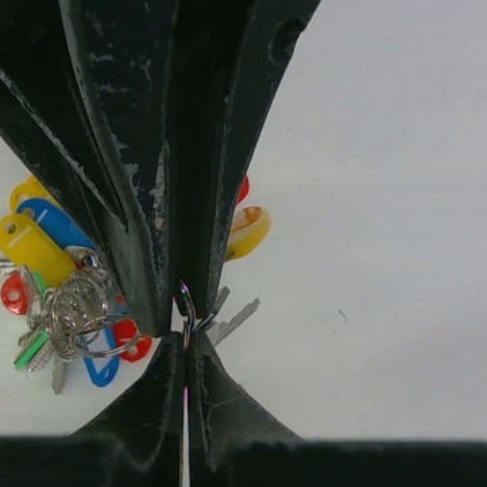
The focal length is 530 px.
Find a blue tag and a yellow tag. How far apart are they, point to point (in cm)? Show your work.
Blue tag: pixel (49, 216), depth ~ 26.3 cm
Yellow tag: pixel (19, 236), depth ~ 25.6 cm
Offset across the image ~ 1.6 cm
Depth offset = 26.3 - 25.6 = 0.7 cm
Distance = sqrt(offset across the image**2 + depth offset**2) = sqrt(1.6**2 + 0.7**2) = 1.7 cm
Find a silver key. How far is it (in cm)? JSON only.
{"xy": [228, 328], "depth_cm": 30.5}
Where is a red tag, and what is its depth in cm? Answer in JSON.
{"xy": [135, 351], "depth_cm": 28.0}
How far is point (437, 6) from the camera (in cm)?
37.2
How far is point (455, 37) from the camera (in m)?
0.38
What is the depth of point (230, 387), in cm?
10.1
